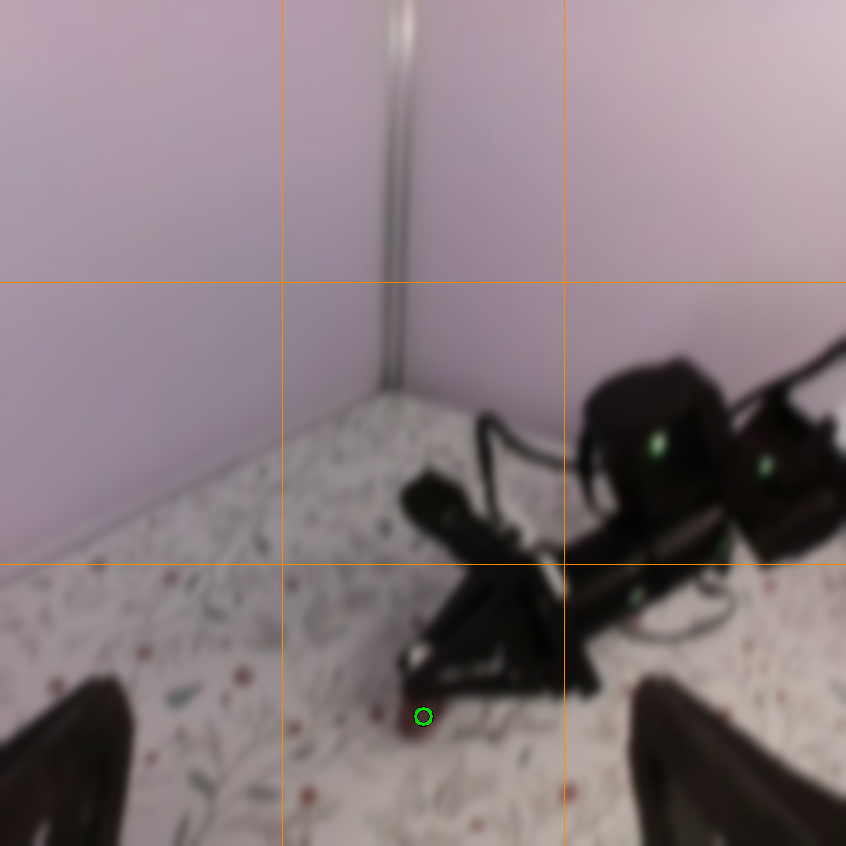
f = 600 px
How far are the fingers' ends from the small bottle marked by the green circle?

27 cm

